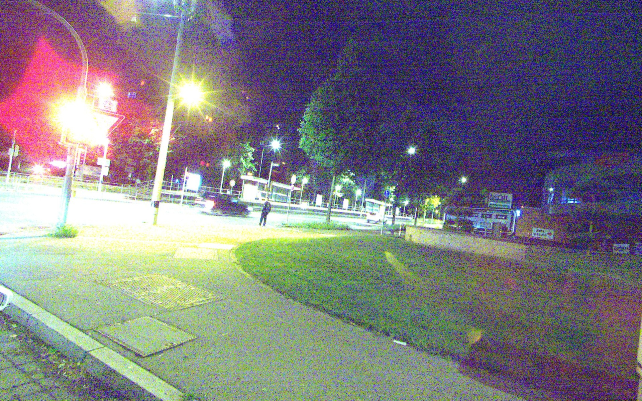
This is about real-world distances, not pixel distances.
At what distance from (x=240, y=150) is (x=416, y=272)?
175 ft

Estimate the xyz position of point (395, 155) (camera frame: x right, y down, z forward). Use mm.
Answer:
(7968, -5718, 36111)

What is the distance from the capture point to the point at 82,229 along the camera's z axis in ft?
33.3

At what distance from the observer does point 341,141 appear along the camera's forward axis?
2452 cm

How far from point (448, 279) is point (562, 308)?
5.32 feet

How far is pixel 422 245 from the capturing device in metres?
7.57

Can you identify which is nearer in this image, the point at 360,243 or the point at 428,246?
the point at 428,246

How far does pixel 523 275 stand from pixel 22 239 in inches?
418

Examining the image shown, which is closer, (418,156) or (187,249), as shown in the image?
(187,249)

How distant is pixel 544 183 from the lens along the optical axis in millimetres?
56207

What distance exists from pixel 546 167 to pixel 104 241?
65.0m

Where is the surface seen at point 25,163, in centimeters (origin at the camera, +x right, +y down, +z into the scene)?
(-4305, -645, 4786)

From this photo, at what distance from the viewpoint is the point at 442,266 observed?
6.26m

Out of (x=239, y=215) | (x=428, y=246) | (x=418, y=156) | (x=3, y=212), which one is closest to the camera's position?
(x=428, y=246)

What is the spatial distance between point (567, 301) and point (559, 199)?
55228 millimetres

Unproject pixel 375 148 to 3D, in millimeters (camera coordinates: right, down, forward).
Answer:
(3782, -4180, 23586)

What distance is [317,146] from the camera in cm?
2387

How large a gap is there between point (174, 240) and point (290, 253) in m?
4.03

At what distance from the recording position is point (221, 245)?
9.63 meters

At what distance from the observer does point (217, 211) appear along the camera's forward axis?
23.8 meters

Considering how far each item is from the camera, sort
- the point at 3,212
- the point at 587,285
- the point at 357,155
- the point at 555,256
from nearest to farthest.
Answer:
1. the point at 587,285
2. the point at 555,256
3. the point at 3,212
4. the point at 357,155

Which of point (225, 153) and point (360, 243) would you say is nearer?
point (360, 243)

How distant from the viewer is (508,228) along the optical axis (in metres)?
27.4
